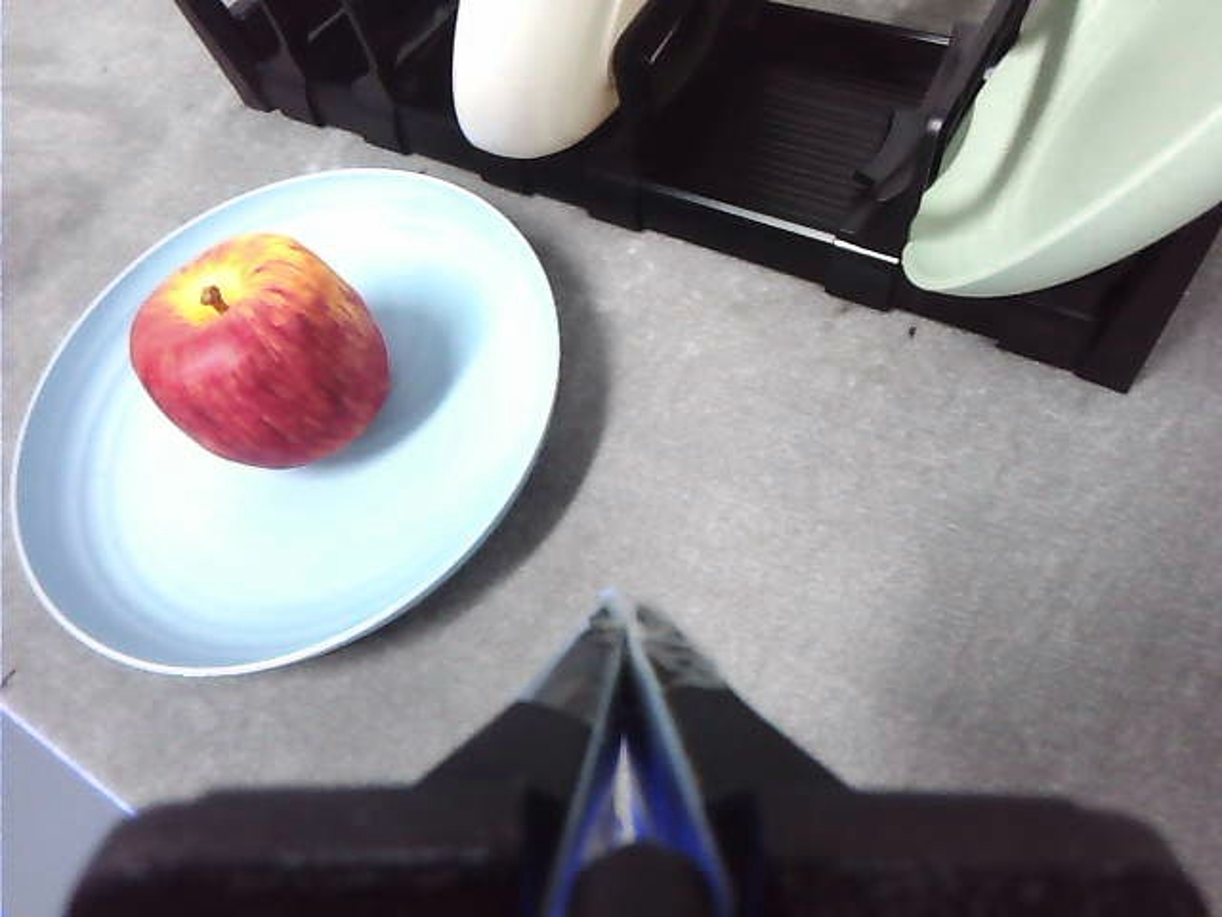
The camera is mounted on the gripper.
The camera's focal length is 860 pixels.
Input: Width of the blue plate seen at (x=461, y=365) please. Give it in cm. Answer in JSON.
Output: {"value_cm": 19.5}
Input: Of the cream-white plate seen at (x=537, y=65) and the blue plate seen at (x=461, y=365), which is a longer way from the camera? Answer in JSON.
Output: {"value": "blue plate"}
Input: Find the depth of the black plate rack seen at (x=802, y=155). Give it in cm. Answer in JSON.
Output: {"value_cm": 33.5}
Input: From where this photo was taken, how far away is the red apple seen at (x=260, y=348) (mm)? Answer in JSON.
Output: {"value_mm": 253}
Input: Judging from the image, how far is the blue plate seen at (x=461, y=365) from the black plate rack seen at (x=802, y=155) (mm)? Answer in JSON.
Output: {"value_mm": 155}
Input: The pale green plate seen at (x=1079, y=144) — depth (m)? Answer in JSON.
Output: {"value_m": 0.266}
